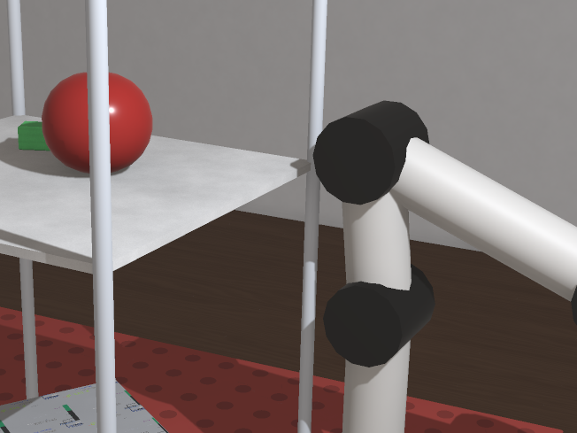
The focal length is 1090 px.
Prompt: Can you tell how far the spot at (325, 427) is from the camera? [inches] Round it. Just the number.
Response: 42

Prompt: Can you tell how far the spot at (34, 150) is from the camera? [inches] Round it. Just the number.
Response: 33

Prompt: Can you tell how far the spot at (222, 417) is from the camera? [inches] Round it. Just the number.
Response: 43

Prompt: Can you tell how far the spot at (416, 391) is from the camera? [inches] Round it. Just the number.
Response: 106

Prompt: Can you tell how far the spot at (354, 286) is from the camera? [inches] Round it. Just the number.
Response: 32

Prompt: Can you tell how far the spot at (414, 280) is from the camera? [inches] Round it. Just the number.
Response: 33

